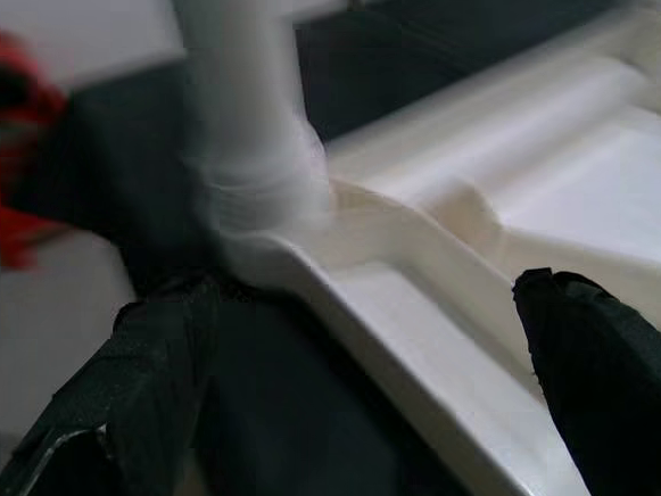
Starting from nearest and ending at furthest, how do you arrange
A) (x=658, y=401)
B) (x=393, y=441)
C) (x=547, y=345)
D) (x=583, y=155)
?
(x=658, y=401) < (x=547, y=345) < (x=393, y=441) < (x=583, y=155)

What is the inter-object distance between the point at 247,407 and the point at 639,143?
0.276 metres

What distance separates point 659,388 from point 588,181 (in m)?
0.225

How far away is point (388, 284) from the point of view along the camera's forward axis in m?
0.217

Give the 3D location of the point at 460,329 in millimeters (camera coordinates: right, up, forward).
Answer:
(57, -36, 201)

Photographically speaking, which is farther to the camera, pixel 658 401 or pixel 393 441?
pixel 393 441

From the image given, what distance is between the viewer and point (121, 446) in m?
0.061

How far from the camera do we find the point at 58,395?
0.063 m

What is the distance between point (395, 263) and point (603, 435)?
6.08 inches

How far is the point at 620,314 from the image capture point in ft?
0.249

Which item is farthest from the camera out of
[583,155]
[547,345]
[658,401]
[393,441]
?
[583,155]

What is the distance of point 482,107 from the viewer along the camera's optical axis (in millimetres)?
291

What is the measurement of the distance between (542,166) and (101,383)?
10.39 inches

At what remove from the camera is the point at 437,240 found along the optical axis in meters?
0.214

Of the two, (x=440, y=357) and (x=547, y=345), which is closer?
(x=547, y=345)

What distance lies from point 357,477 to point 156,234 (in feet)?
0.505

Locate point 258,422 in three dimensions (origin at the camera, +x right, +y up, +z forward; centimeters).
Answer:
(-2.7, -6.6, 17.4)

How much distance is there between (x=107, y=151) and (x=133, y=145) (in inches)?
0.66

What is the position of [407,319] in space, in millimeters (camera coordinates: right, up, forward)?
(35, -32, 204)

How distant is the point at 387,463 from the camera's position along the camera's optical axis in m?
0.166

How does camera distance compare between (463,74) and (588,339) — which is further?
(463,74)

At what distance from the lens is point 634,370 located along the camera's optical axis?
6.6 cm

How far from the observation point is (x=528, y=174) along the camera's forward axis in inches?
10.23
